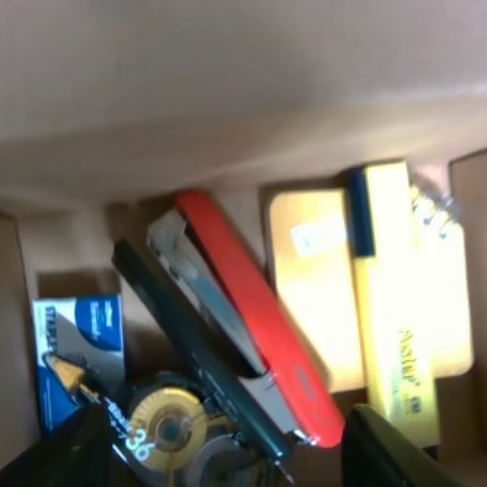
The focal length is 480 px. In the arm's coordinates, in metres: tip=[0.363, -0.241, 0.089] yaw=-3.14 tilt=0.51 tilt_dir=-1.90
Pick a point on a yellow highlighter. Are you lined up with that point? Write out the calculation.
Yellow highlighter: at (387, 285)
Where the gripper would land: (185, 365)
Offset right in the image ≈ 0.073 m
Offset up in the image ≈ 0.028 m
Image right, in the arm's axes = (cos(yaw), sin(yaw)) = (cos(-3.14), sin(-3.14)) = (-1.000, -0.002)
Image up, in the arm's axes = (-sin(yaw), cos(yaw)) = (0.002, -1.000)
Move = offset right × image right + offset up × image up = 0.073 × (-1.000, -0.002) + 0.028 × (0.002, -1.000) = (-0.073, -0.028) m
Goal = tip + move = (0.363, -0.241) + (-0.073, -0.028) = (0.290, -0.269) m
Length of the move = √((-0.073)² + (-0.028)²) = 0.078 m
Lined up (within 0.02 m)? 0.078 ≥ 0.02, so no
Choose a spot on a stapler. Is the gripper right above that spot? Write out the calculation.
Stapler: at (217, 279)
Where the gripper would land: (185, 365)
Offset right in the image ≈ 0.011 m
Offset up in the image ≈ 0.029 m
Image right, in the arm's axes = (cos(yaw), sin(yaw)) = (cos(-3.14), sin(-3.14)) = (-1.000, -0.002)
Image up, in the arm's axes = (-sin(yaw), cos(yaw)) = (0.002, -1.000)
Move = offset right × image right + offset up × image up = 0.011 × (-1.000, -0.002) + 0.029 × (0.002, -1.000) = (-0.011, -0.029) m
Goal = tip + move = (0.363, -0.241) + (-0.011, -0.029) = (0.352, -0.270) m
Length of the move = √((-0.011)² + (-0.029)²) = 0.031 m
Lined up (within 0.02 m)? 0.031 ≥ 0.02, so no
